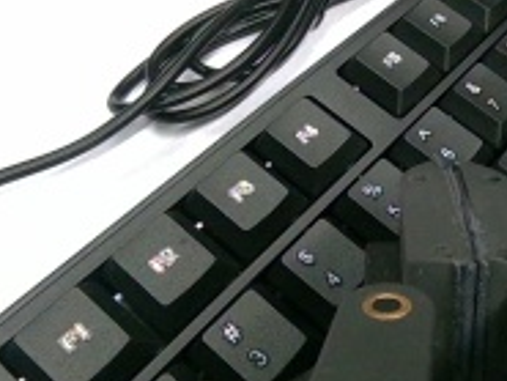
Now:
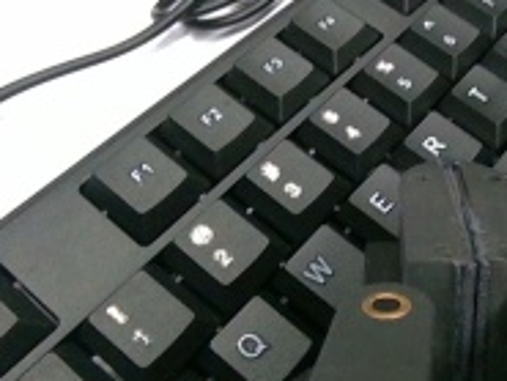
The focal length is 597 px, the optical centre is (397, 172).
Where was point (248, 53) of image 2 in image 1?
[214, 171]
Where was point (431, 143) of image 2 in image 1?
hidden
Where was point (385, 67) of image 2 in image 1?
[372, 188]
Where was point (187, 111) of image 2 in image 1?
[136, 251]
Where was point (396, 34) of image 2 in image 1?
[386, 142]
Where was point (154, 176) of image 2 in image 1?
[90, 341]
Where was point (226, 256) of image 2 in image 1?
out of view
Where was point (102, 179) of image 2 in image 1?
[25, 346]
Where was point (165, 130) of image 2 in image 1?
[109, 272]
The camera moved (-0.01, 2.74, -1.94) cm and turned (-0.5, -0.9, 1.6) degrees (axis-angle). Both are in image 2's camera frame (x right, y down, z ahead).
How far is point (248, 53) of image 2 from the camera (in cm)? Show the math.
Match in image 1: (214, 171)
Lens distortion: small
Corrected for the turn = (214, 171) rotated by (0.5, 0.9, -1.6) degrees = (224, 171)
Shift in y = 171 - 53 = 118 px
Pixels from centre = 171 - 172 = -1 px
Depth = (focal length * move down - pixels from centre * move ahead) / shift = (597 * 2.74 - (-1) * (-1.94)) / 118 = (1635.78 - 1.94) / 118 = 1633.84 / 118 = 13.8 cm
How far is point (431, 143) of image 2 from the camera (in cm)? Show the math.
Match in image 1: hidden, so can't triangulate
Estimated depth: about 13.2 cm
